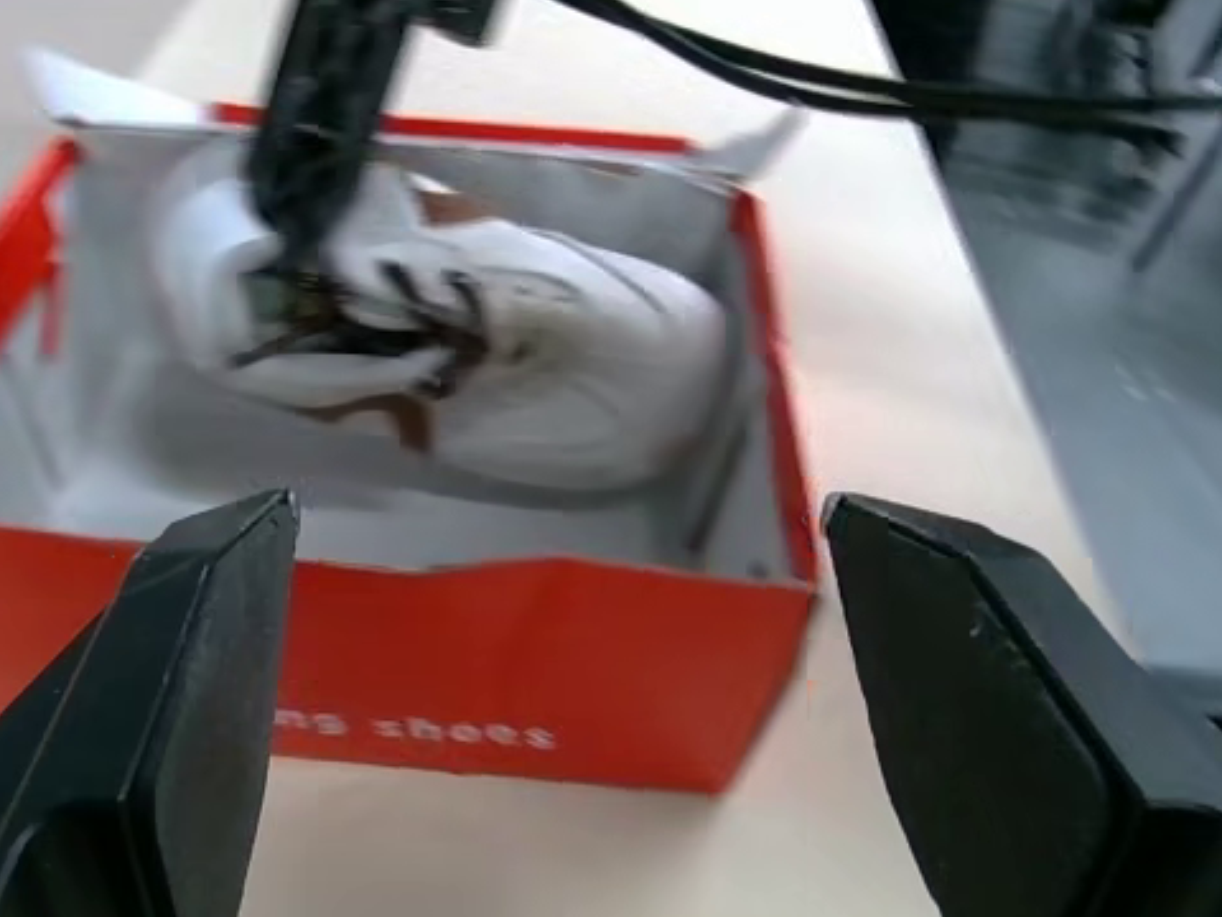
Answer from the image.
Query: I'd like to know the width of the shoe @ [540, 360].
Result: ~2.4 inches
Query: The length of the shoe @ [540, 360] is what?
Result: ~5.6 inches
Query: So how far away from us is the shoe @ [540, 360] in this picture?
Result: ~9.5 inches
